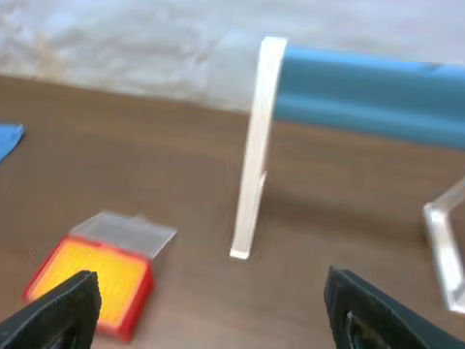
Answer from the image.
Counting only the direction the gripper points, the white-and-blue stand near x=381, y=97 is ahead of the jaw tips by 23 cm.
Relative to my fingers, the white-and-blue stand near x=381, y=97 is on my right.
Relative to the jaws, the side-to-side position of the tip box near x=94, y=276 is 4 cm left.
